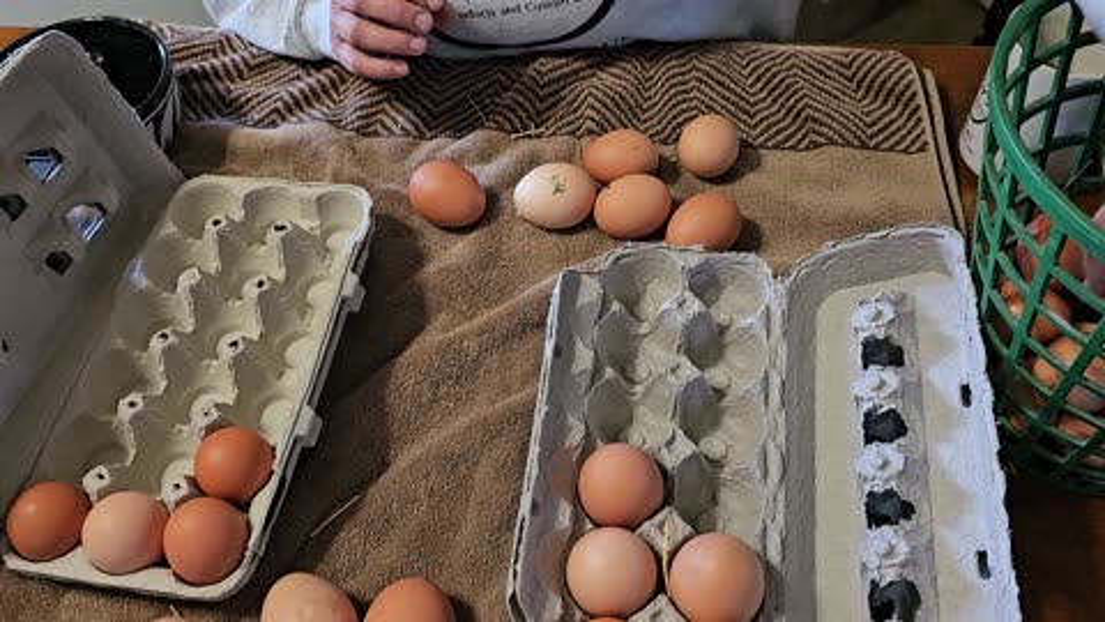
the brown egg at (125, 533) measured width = 43 mm.
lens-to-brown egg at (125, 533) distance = 928 mm.
